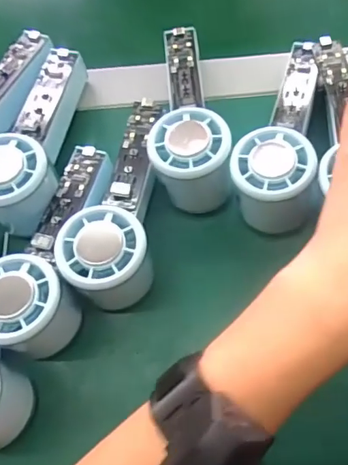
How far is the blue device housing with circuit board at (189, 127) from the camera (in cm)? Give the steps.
Endpoints: (190, 27), (190, 213)
Physical size ~ 14.3 cm
Apparent size = 213 - 27 = 186 px
Focal length ~ 490 px
Depth = focal length * physical size / apparent size = 490 * 14.3 / 186 = 37.7 cm
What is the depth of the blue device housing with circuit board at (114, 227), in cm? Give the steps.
Endpoints: (136, 102), (125, 308)
Physical size ~ 15.0 cm
Apparent size = sqrt((136 - 125)**2 + (308 - 102)**2) = 206 px
Depth = focal length * physical size / apparent size = 490 * 15.0 / 206 = 35.7 cm
